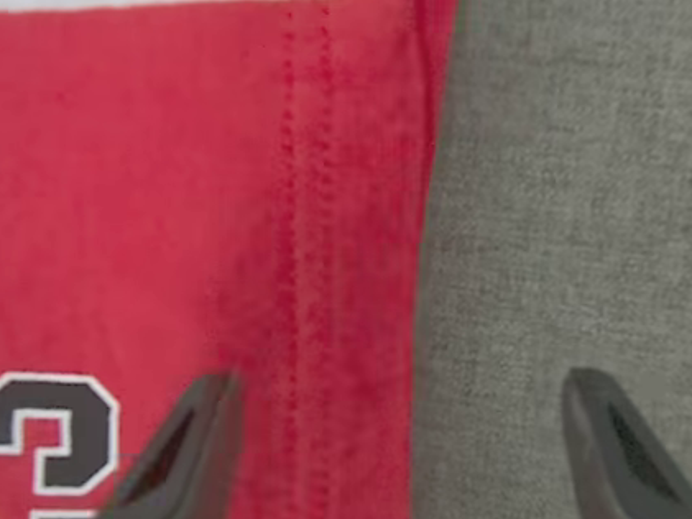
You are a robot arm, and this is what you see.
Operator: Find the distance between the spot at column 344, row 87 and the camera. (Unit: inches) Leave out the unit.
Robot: 4.1
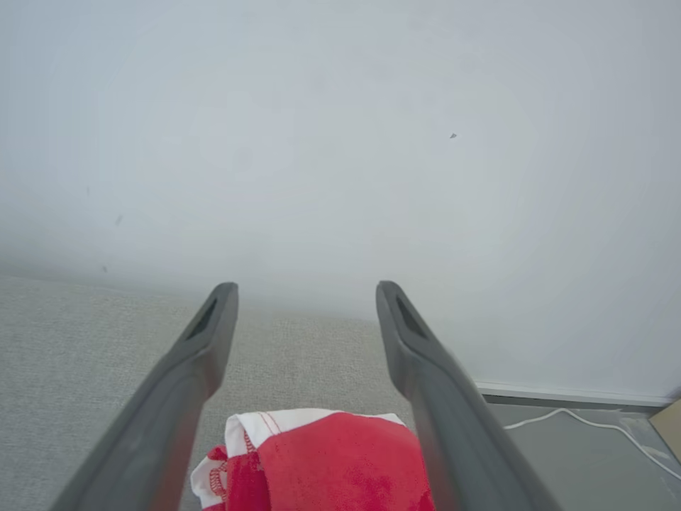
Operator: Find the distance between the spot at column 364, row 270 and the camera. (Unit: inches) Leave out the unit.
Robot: 19.5
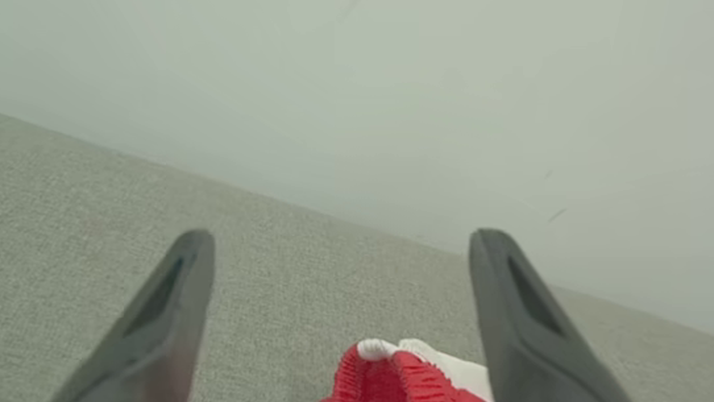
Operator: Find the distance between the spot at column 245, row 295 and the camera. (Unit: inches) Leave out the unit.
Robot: 12.2
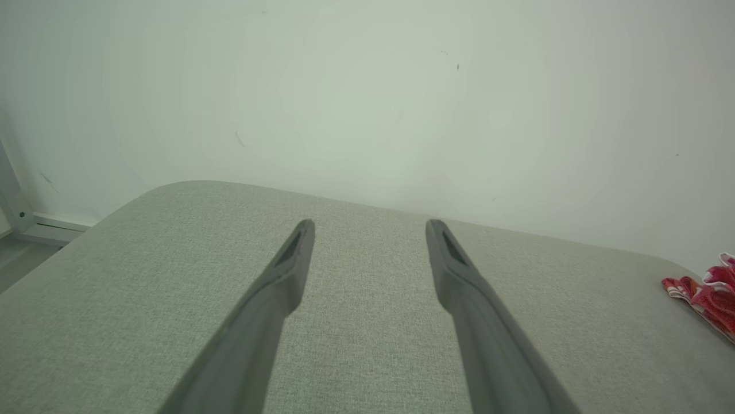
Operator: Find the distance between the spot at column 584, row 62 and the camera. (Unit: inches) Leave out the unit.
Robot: 19.5
